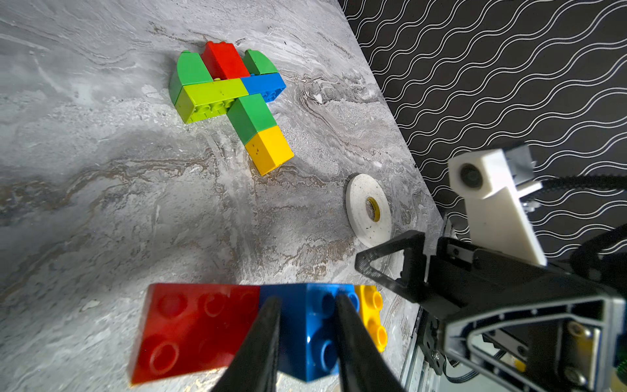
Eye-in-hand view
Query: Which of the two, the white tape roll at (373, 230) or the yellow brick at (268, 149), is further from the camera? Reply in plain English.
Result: Between the white tape roll at (373, 230) and the yellow brick at (268, 149), the greater distance from the camera belongs to the white tape roll.
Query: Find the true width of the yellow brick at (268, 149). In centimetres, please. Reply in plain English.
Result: From the image, the width of the yellow brick at (268, 149) is estimated at 4.0cm.
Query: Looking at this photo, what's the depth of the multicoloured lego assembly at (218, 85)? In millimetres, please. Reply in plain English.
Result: The camera sees the multicoloured lego assembly at (218, 85) at a depth of 203mm.
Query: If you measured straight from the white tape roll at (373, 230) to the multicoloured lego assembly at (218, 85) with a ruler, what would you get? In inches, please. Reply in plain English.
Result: The white tape roll at (373, 230) and the multicoloured lego assembly at (218, 85) sit about 10.9in from each other.
